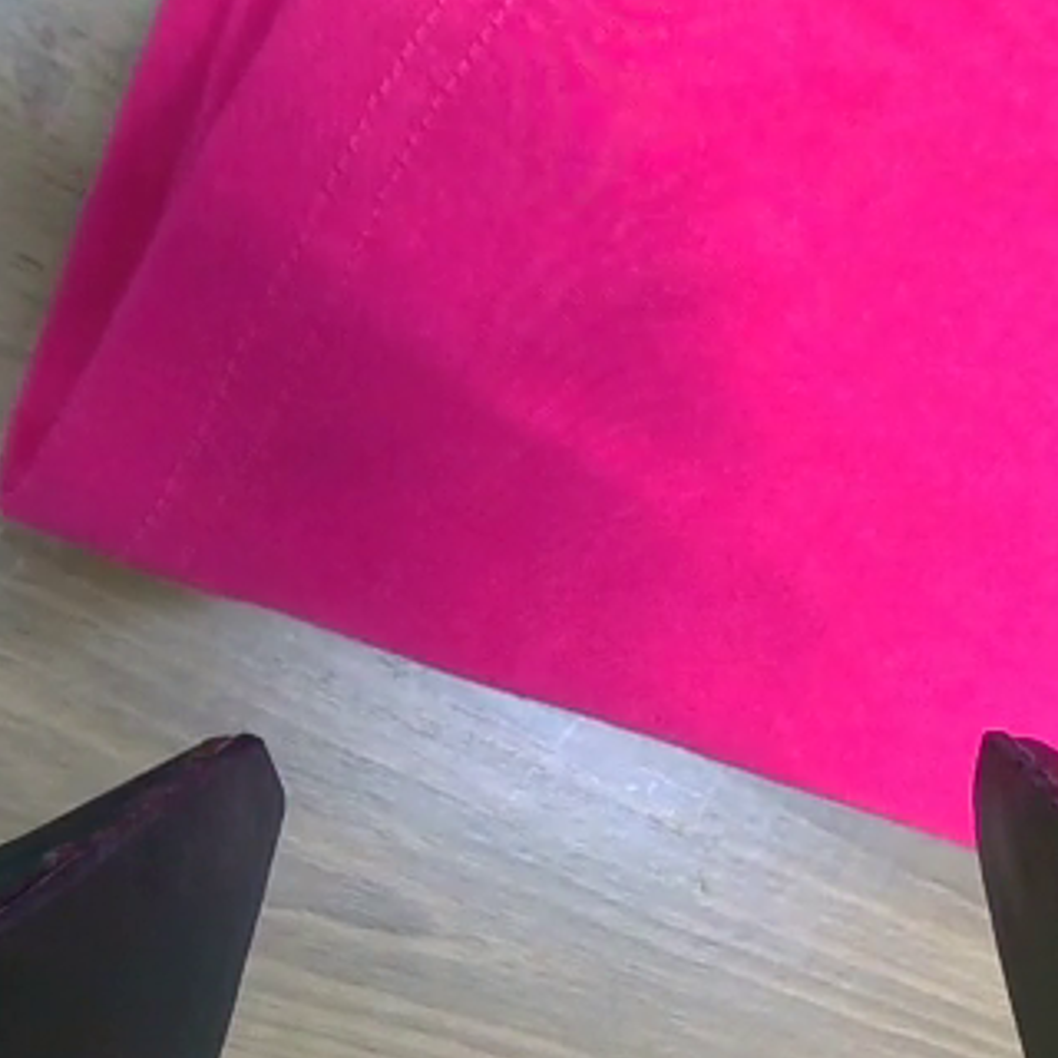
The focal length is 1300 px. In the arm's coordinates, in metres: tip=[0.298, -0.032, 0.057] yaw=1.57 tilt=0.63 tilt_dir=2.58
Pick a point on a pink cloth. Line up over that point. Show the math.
Pink cloth: at (814, 295)
Going straight down, the gripper lands at: (521, 631)
Error right in the picture ≈ 0.044 m
Error up in the picture ≈ 0.045 m
Picture right, in the arm's axes = (cos(yaw), sin(yaw)) = (cos(1.57), sin(1.57)) = (0.001, 1.000)
Picture up, in the arm's axes = (-sin(yaw), cos(yaw)) = (-1.000, 0.001)
Move = error right × picture right + error up × picture up = 0.044 × (0.001, 1.000) + 0.045 × (-1.000, 0.001) = (-0.045, 0.044) m
Target = tip + move = (0.298, -0.032) + (-0.045, 0.044) = (0.253, 0.012) m
Distance to move = √((-0.045)² + 0.044²) = 0.063 m
Lined up to begin with (within 0.02 m)? 0.063 ≥ 0.02, so no
